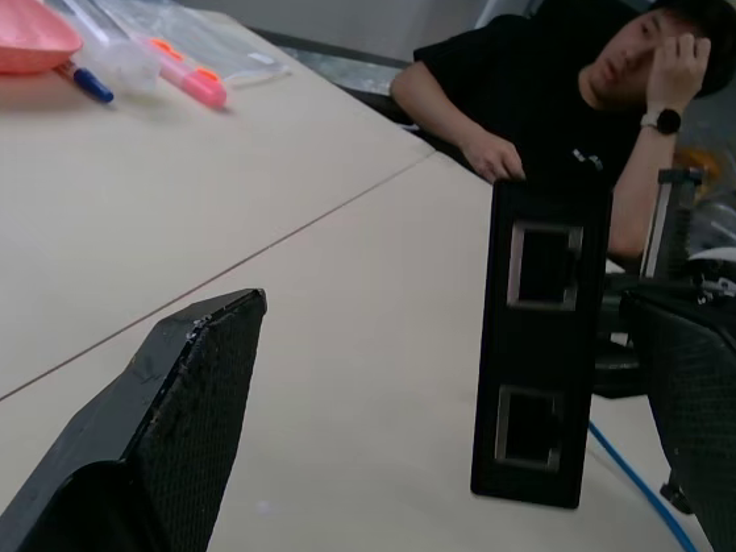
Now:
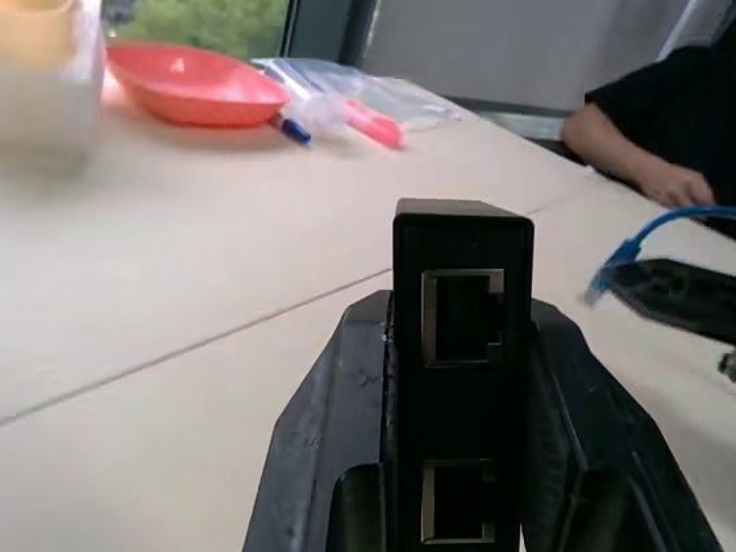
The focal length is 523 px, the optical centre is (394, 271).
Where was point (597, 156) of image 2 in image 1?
[423, 116]
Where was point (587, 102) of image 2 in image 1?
[416, 59]
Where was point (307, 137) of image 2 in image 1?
[108, 96]
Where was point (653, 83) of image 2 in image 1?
[477, 49]
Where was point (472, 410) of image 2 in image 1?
moved
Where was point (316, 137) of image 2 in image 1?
[120, 94]
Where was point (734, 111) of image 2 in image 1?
[543, 86]
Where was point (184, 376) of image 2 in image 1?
out of view
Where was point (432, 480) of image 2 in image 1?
moved
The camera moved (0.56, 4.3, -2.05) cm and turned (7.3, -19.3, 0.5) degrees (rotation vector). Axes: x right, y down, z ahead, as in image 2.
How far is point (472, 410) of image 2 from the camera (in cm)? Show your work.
Same point in image 1: it moved, so can't triangulate
Depth by eye ≈ 7.6 cm
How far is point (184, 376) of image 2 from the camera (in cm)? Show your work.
Same point in image 1: out of view, so can't triangulate
Depth by eye ≈ 21.0 cm
